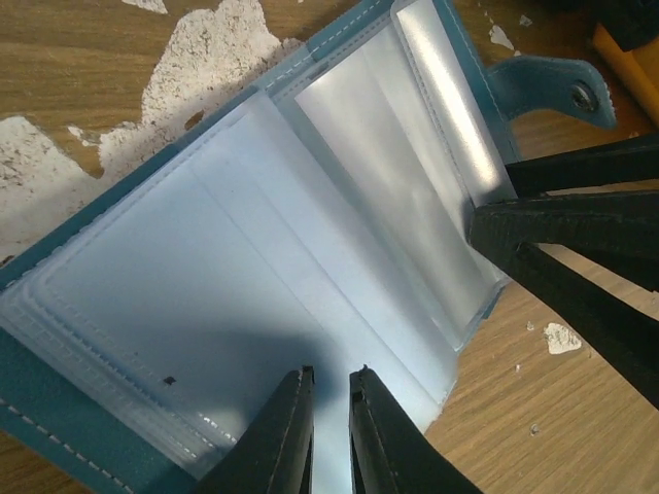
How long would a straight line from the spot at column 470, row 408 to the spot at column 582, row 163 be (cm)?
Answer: Around 8.9 centimeters.
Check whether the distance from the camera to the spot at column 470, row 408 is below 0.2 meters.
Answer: Yes.
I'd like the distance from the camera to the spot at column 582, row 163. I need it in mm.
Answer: Around 121 millimeters.
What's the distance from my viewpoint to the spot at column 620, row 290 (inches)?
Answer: Around 7.8 inches.
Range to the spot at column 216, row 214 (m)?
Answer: Around 0.085 meters.
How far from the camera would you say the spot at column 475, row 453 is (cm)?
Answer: Around 14.3 centimeters.
